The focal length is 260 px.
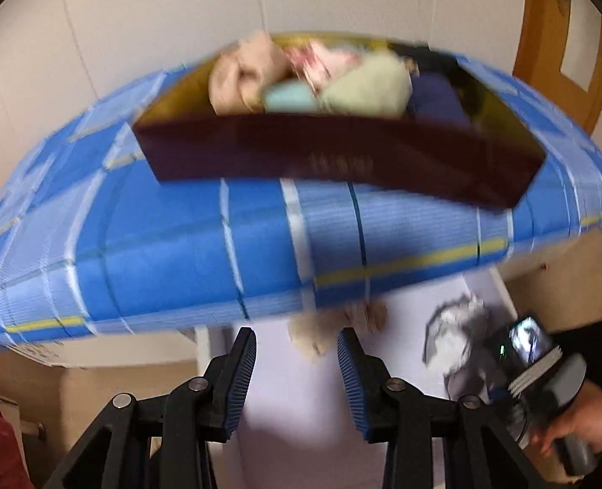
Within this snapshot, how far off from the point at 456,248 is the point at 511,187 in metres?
0.05

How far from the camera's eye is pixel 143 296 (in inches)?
5.13

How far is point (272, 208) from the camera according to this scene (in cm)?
14.2

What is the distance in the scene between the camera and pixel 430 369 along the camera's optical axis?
0.32 m

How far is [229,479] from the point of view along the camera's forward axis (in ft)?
0.66

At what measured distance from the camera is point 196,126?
109 mm

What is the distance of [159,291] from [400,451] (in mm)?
138

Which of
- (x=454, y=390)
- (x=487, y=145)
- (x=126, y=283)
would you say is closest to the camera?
(x=487, y=145)

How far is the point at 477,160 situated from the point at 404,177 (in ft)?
0.13

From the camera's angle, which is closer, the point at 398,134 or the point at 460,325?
the point at 398,134

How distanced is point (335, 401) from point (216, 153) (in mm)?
327

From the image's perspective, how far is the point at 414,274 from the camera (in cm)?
14.9

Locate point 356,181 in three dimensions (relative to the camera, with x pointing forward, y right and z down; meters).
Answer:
(0.136, 0.030, -0.034)

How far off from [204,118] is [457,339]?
42.7cm

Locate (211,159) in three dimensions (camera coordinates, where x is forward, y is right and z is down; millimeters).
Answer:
(130, -48, -47)

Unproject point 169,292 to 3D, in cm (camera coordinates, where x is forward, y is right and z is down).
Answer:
(13.2, -7.4, 2.6)

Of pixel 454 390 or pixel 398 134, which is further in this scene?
pixel 454 390

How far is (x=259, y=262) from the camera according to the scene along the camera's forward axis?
135mm

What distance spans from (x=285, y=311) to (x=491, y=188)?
0.14 meters

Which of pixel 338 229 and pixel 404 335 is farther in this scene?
pixel 404 335

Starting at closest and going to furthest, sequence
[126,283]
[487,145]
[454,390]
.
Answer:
[487,145] → [126,283] → [454,390]

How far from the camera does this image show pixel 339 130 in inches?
4.18

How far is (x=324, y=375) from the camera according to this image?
32.7cm
